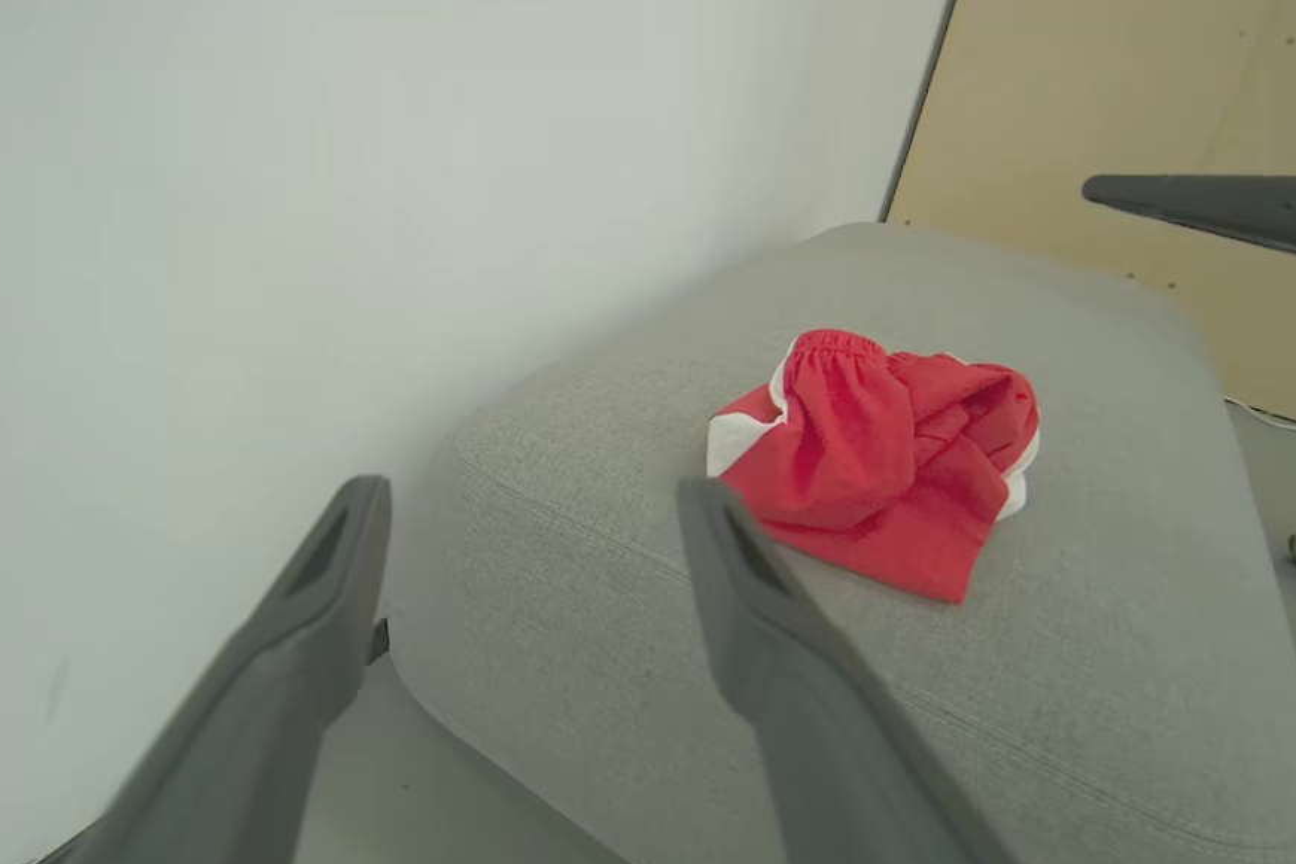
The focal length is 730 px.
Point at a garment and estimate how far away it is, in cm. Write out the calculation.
Position in the image: (876, 450)
Edge pixels: (841, 565), (893, 354)
Apparent size = sqrt((893 - 841)^2 + (565 - 354)^2) = 217 px
Physical size: about 11.9 cm
Depth = focal length * physical size / apparent size = 730 * 11.9 / 217 = 40.0 cm
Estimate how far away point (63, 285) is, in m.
0.378
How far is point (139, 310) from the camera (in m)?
0.417
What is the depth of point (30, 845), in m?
0.494
